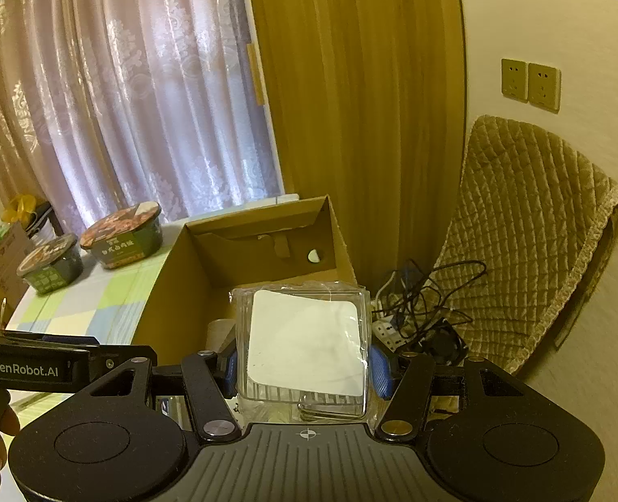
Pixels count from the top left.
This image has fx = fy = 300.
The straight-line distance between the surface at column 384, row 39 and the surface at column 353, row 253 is 58 centimeters.
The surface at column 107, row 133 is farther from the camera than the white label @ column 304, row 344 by 109 centimeters.
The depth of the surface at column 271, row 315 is 13 centimeters.
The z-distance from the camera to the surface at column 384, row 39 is 54 centimeters.
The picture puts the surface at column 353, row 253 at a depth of 87 centimeters.
